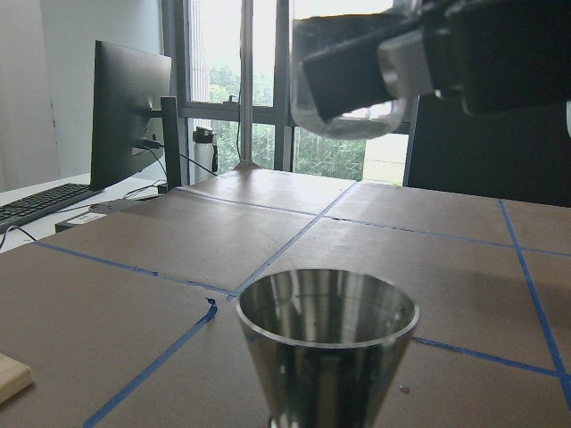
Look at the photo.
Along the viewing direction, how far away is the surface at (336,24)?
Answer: 13.8 centimetres
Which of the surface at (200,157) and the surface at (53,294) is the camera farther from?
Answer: the surface at (200,157)
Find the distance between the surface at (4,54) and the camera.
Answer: 209.5 centimetres
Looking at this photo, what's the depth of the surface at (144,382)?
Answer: 40.7 centimetres
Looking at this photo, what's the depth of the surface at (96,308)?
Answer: 53.2 centimetres
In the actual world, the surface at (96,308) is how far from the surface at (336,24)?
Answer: 50.6 centimetres
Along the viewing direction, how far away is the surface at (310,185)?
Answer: 120.6 centimetres
